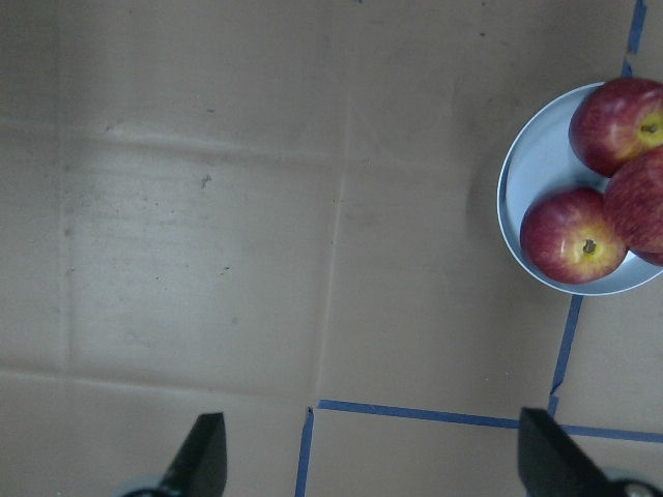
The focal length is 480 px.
[request] At what distance from the camera does the point at (637,441) appear?
[reply] 48.1 cm
[request] Distance of the point at (546,376) from the lens?
[reply] 46.6 cm
[request] How far is the point at (346,363) located from the point at (637,441)?
[reply] 30.7 cm
